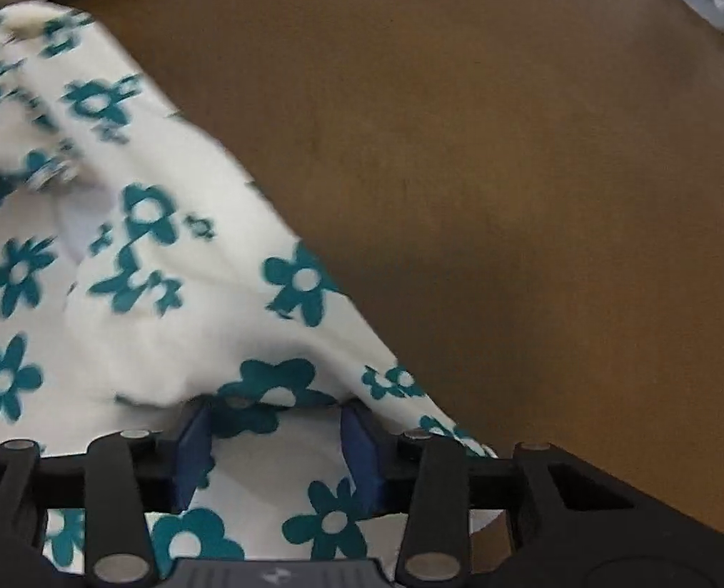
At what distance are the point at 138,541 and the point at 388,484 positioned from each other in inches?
1.80

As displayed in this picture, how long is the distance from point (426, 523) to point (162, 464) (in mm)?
47

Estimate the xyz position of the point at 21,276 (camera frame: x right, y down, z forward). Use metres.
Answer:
(-0.109, -0.005, 0.148)

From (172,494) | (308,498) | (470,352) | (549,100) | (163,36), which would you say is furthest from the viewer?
(549,100)

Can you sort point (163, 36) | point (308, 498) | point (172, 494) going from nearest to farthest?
point (172, 494)
point (308, 498)
point (163, 36)

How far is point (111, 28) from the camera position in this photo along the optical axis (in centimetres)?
24.2

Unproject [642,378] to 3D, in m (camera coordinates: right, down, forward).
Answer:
(0.121, 0.036, 0.204)

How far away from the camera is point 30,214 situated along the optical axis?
15.6 cm

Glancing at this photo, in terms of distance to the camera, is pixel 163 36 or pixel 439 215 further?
pixel 163 36

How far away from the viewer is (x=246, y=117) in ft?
0.743

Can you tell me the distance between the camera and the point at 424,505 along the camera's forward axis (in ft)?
0.243

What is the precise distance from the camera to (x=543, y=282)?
21.5 centimetres

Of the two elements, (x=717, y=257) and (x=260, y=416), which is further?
(x=717, y=257)

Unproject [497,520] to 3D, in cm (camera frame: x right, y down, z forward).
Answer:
(4.4, 7.0, 15.4)

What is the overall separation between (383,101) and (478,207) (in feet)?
0.228

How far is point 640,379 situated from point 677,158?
0.153 m

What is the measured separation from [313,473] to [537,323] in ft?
0.377

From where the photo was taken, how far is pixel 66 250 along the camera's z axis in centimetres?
15.3

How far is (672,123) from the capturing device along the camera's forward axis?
291 mm

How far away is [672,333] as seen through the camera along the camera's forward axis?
21.8 cm

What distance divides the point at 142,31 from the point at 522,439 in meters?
0.266

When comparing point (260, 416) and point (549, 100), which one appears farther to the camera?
point (549, 100)

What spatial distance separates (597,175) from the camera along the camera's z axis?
0.251m
